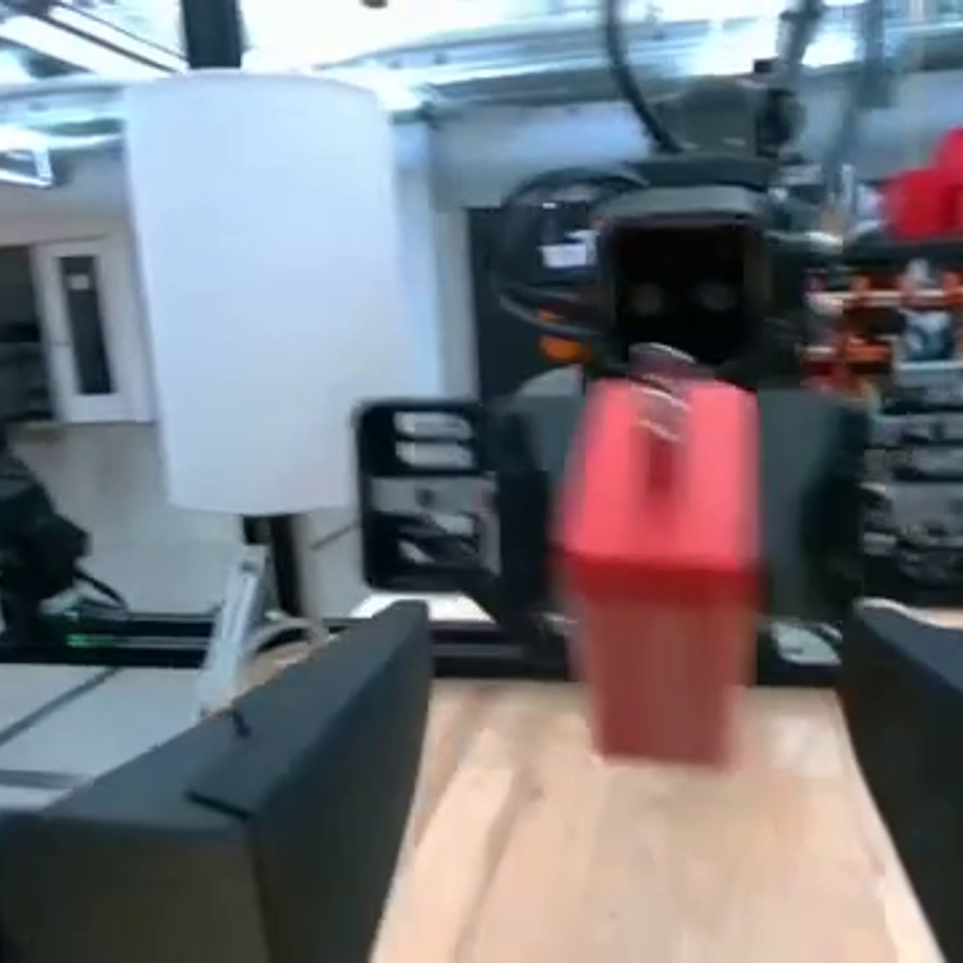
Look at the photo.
(1) how much distance between gripper fingers and the block at 664,560
[A] 0.4 centimetres
[B] 4.0 centimetres
[C] 0.8 centimetres
[D] 1.8 centimetres
Solution: [D]
